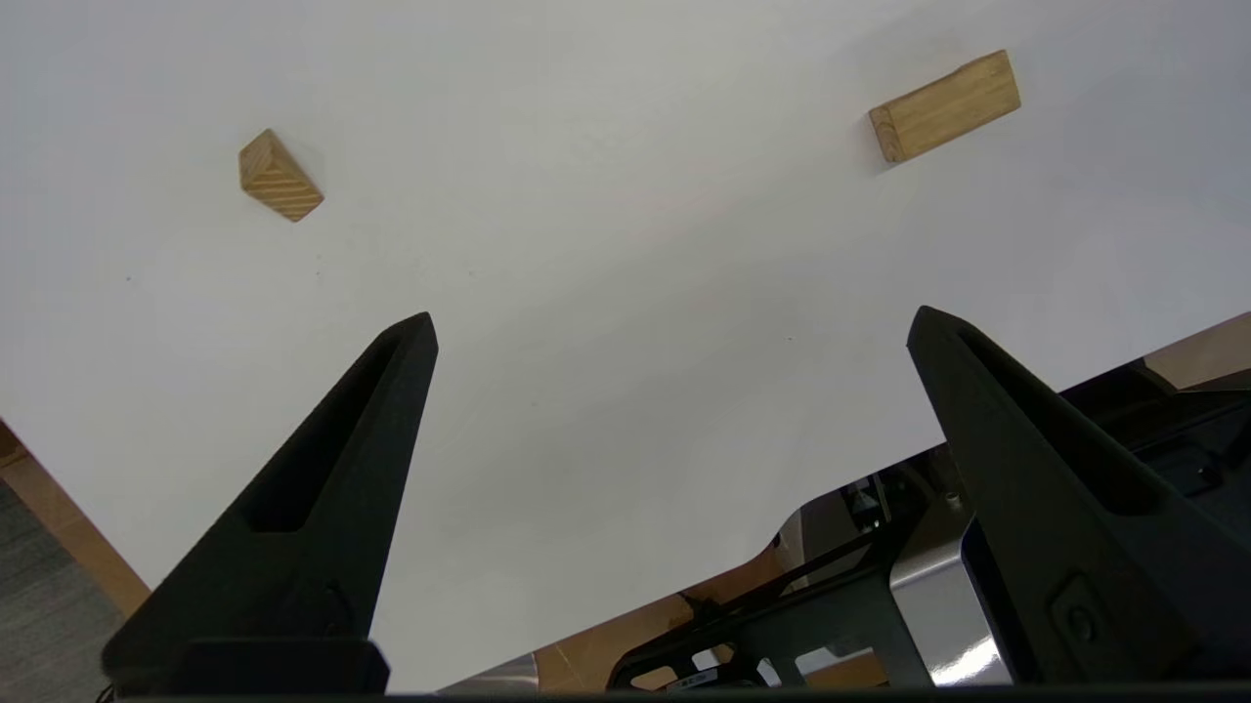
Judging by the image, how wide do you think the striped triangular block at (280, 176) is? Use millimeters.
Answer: 32
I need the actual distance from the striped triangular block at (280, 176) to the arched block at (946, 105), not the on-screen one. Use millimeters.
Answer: 351
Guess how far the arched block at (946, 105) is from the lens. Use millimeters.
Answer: 307
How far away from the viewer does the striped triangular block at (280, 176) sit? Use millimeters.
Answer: 345
